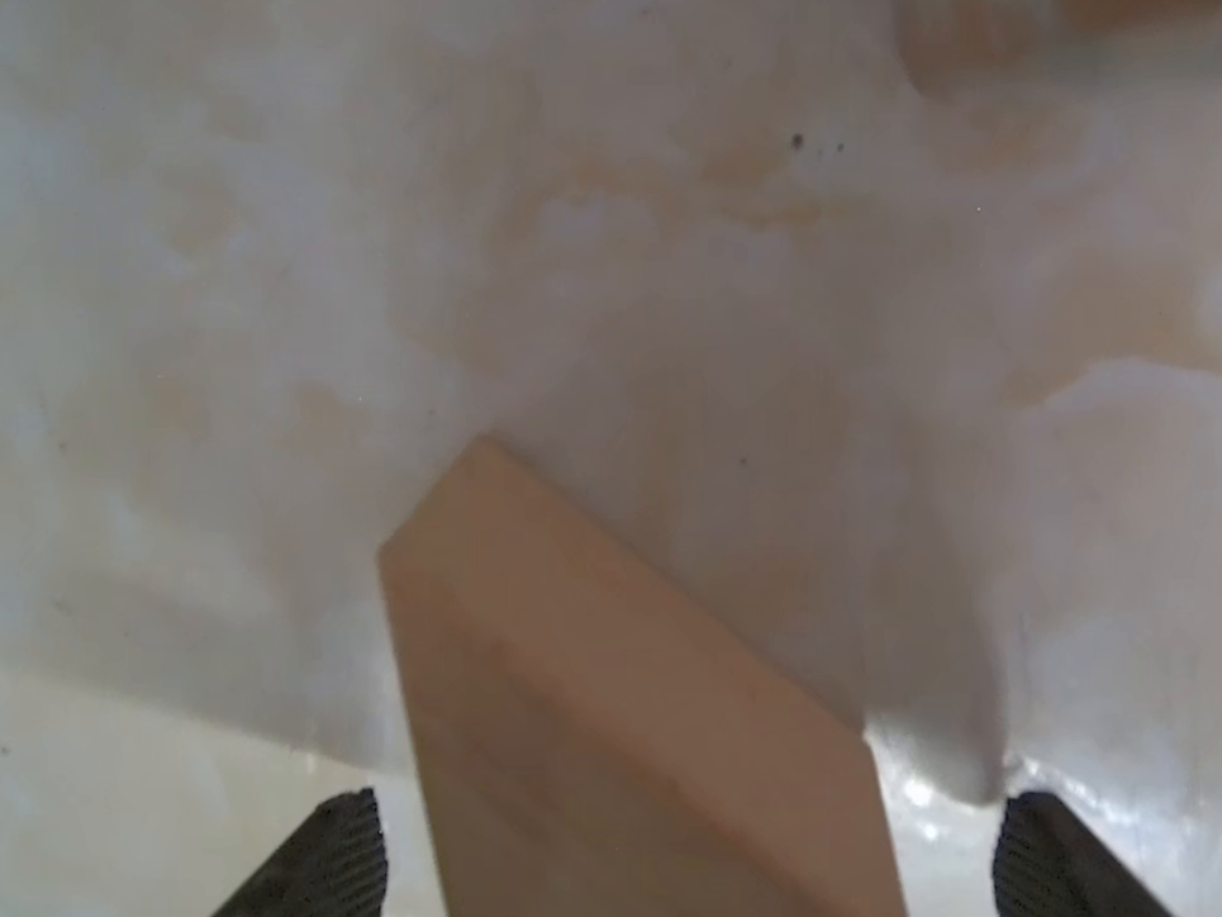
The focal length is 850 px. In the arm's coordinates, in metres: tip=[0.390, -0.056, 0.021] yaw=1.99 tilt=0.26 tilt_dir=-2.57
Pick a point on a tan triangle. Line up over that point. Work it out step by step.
Tan triangle: at (655, 807)
Going straight down, the gripper lands at: (674, 848)
Offset right in the picture ~ 0.000 m
Offset up in the picture ~ 0.020 m
Picture right, in the arm's axes = (cos(yaw), sin(yaw)) = (cos(1.99), sin(1.99)) = (-0.407, 0.913)
Picture up, in the arm's axes = (-sin(yaw), cos(yaw)) = (-0.913, -0.407)
Move = offset right * picture right + offset up * picture up = 0.000 * (-0.407, 0.913) + 0.020 * (-0.913, -0.407) = (-0.018, -0.008) m
Target = tip + move = (0.390, -0.056) + (-0.018, -0.008) = (0.372, -0.064) m
Distance to move = sqrt((-0.018)**2 + (-0.008)**2) = 0.01970 m
Lined up already (within 0.02 m)? 0.01970 < 0.02, so yes
